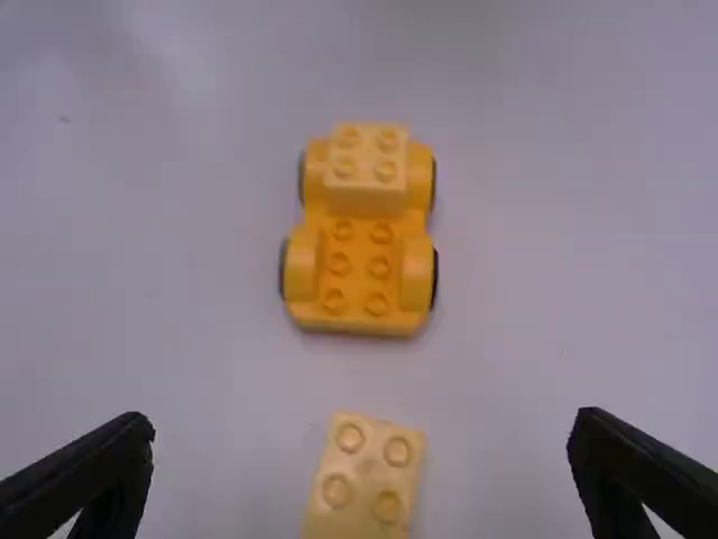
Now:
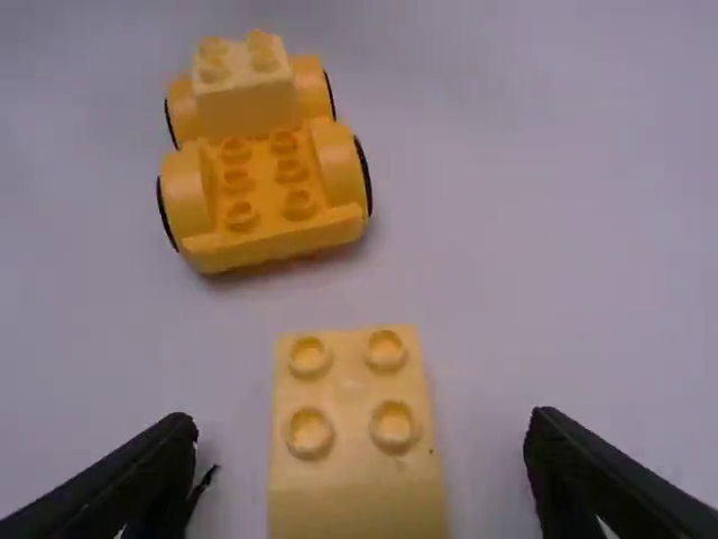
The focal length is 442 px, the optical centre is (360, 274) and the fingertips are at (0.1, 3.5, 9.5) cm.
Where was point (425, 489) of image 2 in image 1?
out of view
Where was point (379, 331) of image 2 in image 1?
[398, 435]
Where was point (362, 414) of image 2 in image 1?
[371, 491]
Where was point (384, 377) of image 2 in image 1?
[392, 469]
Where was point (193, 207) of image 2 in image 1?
[303, 278]
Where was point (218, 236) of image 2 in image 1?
[315, 308]
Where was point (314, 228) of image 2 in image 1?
[384, 324]
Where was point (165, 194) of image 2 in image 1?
[286, 261]
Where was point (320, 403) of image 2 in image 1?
[348, 474]
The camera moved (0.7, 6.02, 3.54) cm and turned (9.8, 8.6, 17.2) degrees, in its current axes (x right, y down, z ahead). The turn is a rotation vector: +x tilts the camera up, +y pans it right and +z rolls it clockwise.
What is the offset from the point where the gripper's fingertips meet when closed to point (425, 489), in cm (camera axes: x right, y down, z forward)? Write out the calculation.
Same point in image 1: out of view, so can't triangulate
Depth ~ 8.1 cm
Right of the camera = (x - centre x) * depth / focal length = (425 - 360) * 8.1 / 442 = 1.2 cm
Down from the camera = (y - centre y) * depth / focal length = (489 - 274) * 8.1 / 442 = 3.9 cm
Offset = (right, down, depth) - fingertips = (1.2, 3.9, 8.1) - (0.1, 3.5, 9.5) = (1.1, 0.4, -1.4) cm
If I closed now, would that point be between the fingertips? yes
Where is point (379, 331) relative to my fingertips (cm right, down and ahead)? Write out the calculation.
Same point in image 1: (398, 435)
Lens distortion: small
Without the rotation = (398, 435) rotated by (-9.8, -8.6, -17.2) degrees = (394, 514)
Shift in y = 514 - 331 = 183 px
Pixels from centre = 514 - 274 = 240 px
Depth = (focal length * move down - pixels from centre * move ahead) / shift = (442 * 6.02 - 240 * 3.54) / 183 = (2660.84 - 849.6) / 183 = 1811.24 / 183 = 9.9 cm
Right of the camera = (x - centre x) * depth / focal length = (379 - 360) * 9.9 / 442 = 0.4 cm
Down from the camera = (y - centre y) * depth / focal length = (331 - 274) * 9.9 / 442 = 1.3 cm
Offset = (right, down, depth) - fingertips = (0.4, 1.3, 9.9) - (0.1, 3.5, 9.5) = (0.3, -2.2, 0.4) cm
If I closed now, would that point be between the fingertips? no
